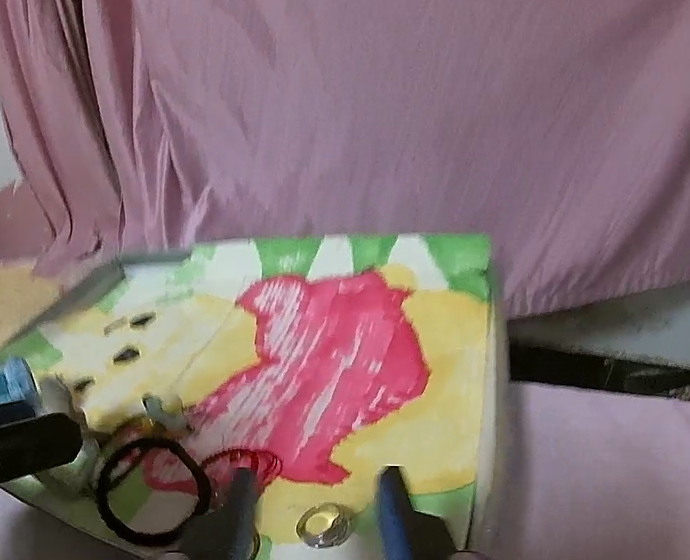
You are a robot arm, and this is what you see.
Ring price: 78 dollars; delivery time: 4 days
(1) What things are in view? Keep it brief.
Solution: Painted tray, ring, black band, red bands, pink curtain
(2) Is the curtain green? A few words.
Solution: No, it's pink.
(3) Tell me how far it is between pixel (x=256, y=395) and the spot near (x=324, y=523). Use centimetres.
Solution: 9.5 cm
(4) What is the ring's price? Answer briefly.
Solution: 78 dollars
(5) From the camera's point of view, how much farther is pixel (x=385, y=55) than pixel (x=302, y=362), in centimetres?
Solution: 54.2 cm
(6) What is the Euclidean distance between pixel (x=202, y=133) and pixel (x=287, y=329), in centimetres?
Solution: 75.0 cm
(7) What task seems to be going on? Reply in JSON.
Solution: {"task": "picking up a ring from a painted tray"}
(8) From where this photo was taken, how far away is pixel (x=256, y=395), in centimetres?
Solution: 23.4 cm
